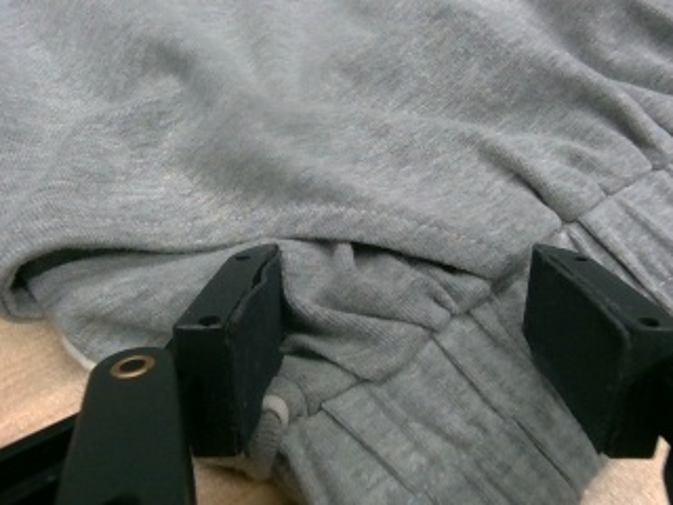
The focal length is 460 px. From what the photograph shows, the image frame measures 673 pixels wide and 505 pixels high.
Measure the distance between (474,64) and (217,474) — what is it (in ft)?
0.424

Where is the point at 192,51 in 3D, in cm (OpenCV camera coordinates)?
(-4.1, -5.7, 13.1)

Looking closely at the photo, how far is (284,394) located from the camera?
87mm

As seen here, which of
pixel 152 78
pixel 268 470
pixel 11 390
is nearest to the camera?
pixel 268 470

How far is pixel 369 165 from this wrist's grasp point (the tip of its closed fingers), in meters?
0.031

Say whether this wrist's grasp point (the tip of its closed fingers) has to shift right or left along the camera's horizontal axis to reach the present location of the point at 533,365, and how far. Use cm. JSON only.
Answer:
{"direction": "right", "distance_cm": 2.5}

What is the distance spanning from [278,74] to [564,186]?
0.279 feet

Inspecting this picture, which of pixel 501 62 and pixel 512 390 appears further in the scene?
pixel 501 62

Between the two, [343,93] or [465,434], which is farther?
[343,93]

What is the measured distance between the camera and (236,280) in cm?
8.2

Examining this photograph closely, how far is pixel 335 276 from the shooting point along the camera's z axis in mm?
98

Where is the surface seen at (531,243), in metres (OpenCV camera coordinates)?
(0.046, -0.002, 0.106)

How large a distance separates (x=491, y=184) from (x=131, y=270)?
88 mm

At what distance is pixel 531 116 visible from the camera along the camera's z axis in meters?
0.135

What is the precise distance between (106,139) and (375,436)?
0.098 meters

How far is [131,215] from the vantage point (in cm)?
10.4

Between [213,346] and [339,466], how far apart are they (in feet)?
0.112

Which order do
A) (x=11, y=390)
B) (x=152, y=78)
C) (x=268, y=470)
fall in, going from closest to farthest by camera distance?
(x=268, y=470) → (x=11, y=390) → (x=152, y=78)

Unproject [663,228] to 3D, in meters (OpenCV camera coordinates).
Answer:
(0.084, -0.006, 0.112)

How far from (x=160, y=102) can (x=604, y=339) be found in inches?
4.70

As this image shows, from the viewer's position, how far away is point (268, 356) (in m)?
0.084

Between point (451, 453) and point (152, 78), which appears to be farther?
point (152, 78)

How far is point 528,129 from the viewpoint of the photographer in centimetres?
13.3

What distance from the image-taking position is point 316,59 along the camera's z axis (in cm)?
13.9

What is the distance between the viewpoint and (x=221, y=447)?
7.0 centimetres

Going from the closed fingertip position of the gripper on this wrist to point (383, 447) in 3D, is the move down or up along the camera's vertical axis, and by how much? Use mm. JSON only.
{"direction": "down", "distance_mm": 28}

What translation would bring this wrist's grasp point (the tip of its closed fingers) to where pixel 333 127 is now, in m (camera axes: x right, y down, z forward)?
(-0.016, -0.041, 0.009)
